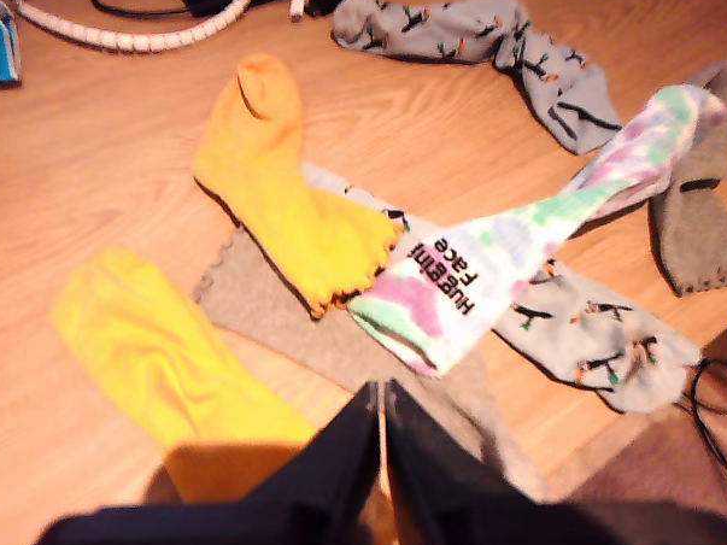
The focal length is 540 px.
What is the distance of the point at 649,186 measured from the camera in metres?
0.34

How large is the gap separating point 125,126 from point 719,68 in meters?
0.47

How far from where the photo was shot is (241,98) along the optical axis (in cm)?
42.7

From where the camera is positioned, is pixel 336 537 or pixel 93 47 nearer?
pixel 336 537

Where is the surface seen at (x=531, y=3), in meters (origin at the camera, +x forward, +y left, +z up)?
(0.536, -0.163, 0.262)

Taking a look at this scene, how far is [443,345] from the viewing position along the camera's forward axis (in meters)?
0.30

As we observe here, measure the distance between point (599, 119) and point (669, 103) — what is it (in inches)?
3.13

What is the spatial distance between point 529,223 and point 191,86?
0.928 feet

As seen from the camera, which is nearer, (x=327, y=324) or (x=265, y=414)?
(x=265, y=414)

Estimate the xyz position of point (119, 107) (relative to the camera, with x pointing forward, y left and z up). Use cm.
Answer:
(40.9, 18.1, 12.2)

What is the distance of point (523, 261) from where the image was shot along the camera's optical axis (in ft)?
1.03

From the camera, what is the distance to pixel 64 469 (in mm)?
273

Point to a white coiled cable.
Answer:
(127,37)

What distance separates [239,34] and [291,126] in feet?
0.39

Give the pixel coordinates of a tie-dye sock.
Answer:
(499, 261)

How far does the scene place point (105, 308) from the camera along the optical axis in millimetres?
295

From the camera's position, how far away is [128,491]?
0.885 ft

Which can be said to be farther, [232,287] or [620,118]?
[620,118]

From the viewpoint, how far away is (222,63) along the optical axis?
448 millimetres

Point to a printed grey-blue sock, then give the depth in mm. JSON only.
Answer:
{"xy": [596, 333], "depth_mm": 328}
